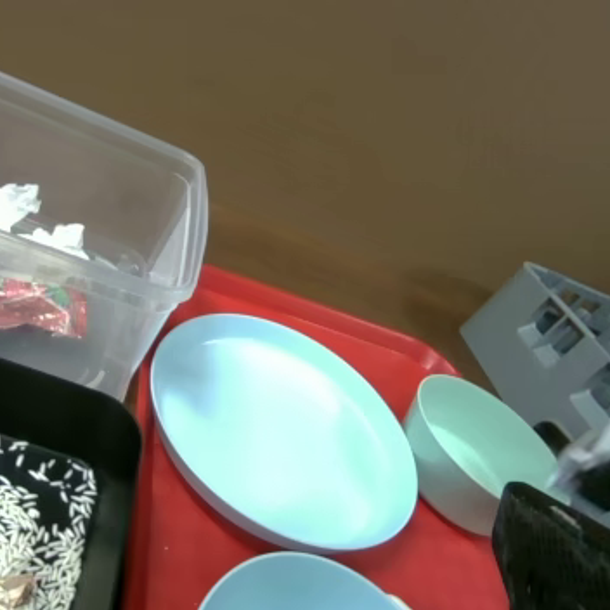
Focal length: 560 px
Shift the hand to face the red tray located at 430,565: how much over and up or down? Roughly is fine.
12 cm right, 21 cm down

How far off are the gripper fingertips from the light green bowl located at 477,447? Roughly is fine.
40 cm

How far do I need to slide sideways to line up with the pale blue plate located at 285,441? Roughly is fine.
4 cm right

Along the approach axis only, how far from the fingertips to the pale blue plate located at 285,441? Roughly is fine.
22 cm

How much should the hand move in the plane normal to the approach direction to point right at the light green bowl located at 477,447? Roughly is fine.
19 cm right, 21 cm down

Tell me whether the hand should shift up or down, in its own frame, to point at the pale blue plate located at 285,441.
down

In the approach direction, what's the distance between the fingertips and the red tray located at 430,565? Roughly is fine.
16 cm

